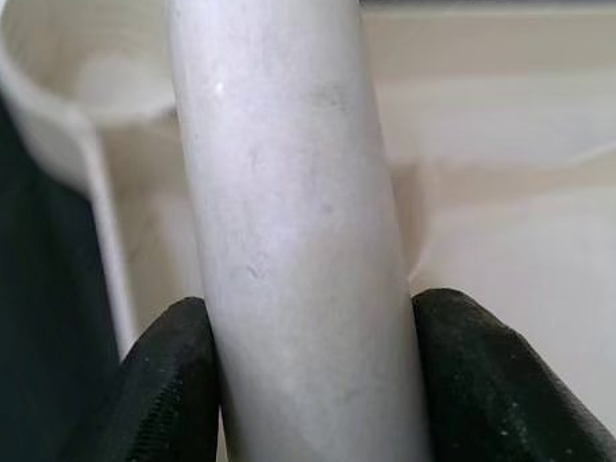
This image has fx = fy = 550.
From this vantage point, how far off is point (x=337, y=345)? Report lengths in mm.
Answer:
Looks like 77 millimeters.
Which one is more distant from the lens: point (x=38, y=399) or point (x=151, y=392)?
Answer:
Point (x=38, y=399) is farther.
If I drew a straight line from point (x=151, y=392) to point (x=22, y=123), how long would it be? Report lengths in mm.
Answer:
~105 millimeters
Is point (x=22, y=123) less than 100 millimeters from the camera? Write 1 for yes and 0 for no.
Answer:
0
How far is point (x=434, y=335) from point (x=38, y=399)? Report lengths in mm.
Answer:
Estimated: 95 millimeters.
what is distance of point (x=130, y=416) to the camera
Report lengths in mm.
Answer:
I'd say 63 millimeters.
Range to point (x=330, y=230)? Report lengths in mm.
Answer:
I'd say 81 millimeters.
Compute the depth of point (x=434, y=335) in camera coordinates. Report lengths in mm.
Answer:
That's 82 millimeters.
